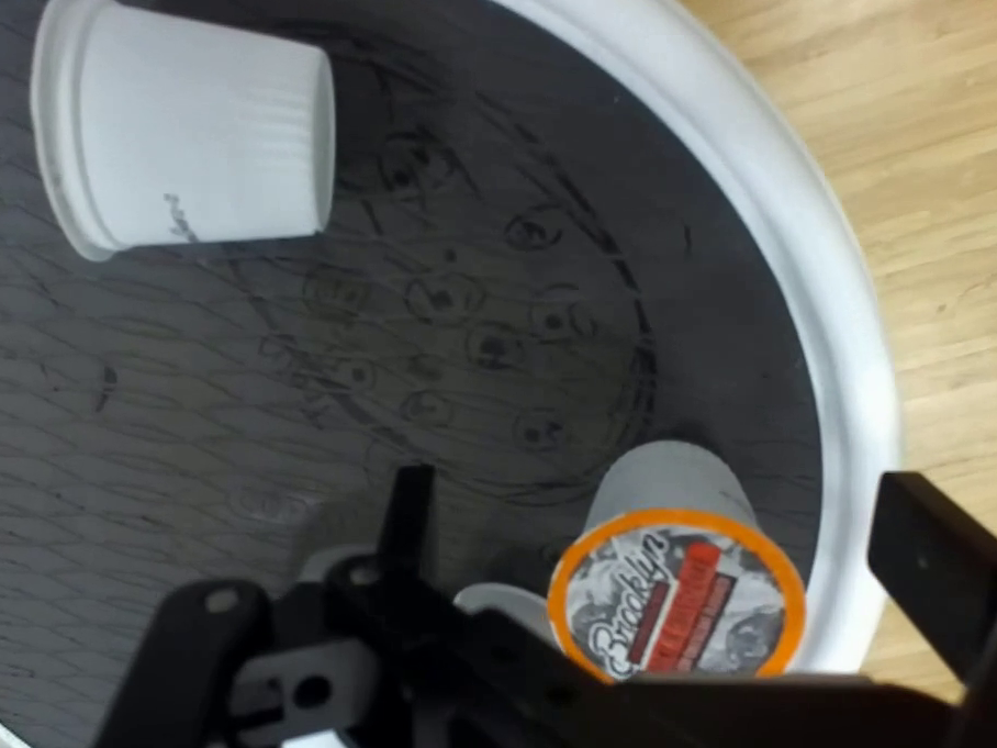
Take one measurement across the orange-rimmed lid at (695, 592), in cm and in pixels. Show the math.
Physical size ≈ 5.0 cm
Edges: (548, 598), (803, 588)
Apparent size = sqrt((803 - 548)^2 + (598 - 588)^2) = 255 px
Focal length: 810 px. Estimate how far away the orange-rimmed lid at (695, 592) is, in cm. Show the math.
Depth = focal length * physical size / apparent size = 810 * 5.0 / 255 = 15.9 cm
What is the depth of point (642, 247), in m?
0.176
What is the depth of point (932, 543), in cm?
13.7
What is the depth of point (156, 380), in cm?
20.3
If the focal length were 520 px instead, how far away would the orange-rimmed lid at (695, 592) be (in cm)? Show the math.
Depth = focal length * physical size / apparent size = 520 * 5.0 / 255 = 10.2 cm
